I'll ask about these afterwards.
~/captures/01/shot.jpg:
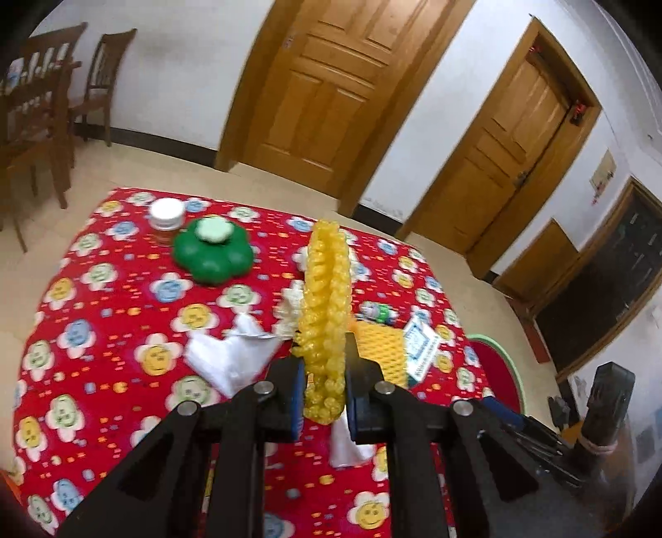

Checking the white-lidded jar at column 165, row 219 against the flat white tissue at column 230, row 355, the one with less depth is the flat white tissue.
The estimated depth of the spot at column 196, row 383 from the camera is seventeen centimetres.
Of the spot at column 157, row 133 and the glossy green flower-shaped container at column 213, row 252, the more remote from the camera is the spot at column 157, row 133.
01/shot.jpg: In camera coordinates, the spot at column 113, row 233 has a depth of twenty-two centimetres.
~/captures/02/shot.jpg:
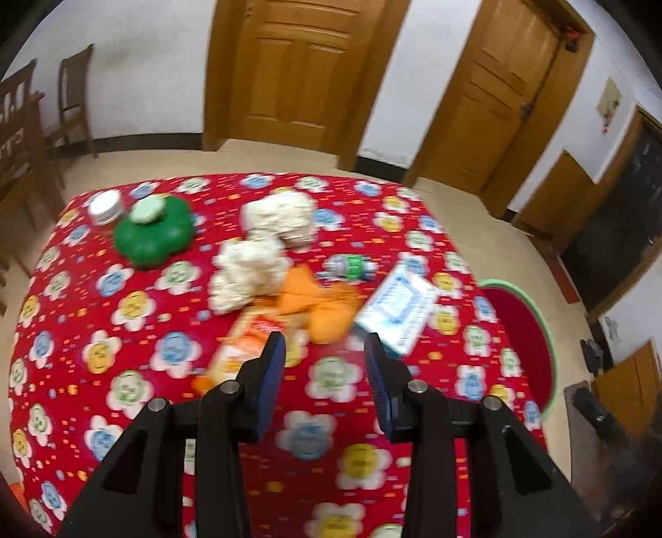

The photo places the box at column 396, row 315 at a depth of twenty-one centimetres.
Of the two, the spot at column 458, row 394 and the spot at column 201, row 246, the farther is the spot at column 201, row 246.
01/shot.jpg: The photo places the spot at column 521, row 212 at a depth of one hundred sixty-one centimetres.
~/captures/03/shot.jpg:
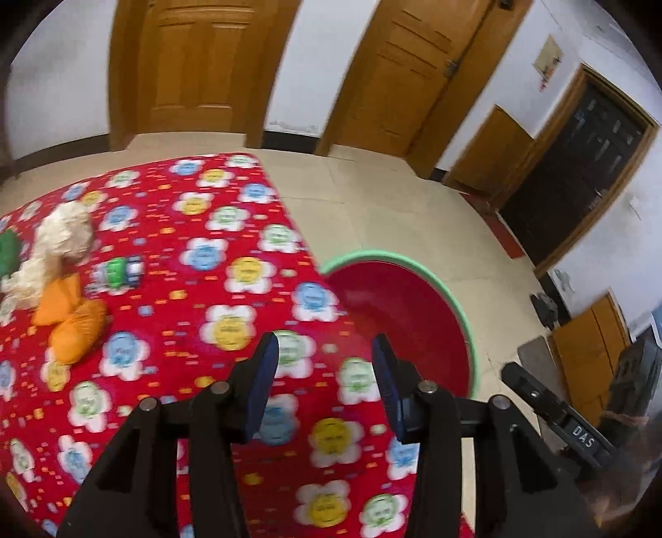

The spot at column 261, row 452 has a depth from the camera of thirteen centimetres.
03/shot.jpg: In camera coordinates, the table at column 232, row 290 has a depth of nineteen centimetres.
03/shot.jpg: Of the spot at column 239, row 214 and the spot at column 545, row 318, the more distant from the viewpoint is the spot at column 545, row 318.
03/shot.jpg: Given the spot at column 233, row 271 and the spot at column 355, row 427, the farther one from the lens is the spot at column 233, row 271.
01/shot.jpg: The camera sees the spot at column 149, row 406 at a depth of fourteen centimetres.
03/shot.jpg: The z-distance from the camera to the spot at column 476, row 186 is two hundred two centimetres.
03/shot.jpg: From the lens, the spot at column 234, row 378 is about eight centimetres away.
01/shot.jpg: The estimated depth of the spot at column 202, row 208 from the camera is thirty-one centimetres.
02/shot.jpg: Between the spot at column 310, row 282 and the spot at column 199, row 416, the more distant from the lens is the spot at column 310, row 282.
